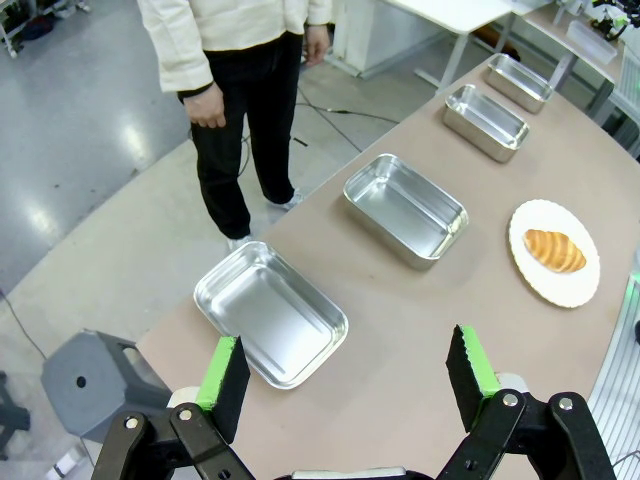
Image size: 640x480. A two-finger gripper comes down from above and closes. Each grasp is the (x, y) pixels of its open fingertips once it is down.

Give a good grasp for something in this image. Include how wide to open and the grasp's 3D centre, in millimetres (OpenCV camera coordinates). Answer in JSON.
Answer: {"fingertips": [[343, 175], [370, 196]], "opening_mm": 58, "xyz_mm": [60, -98, 583]}

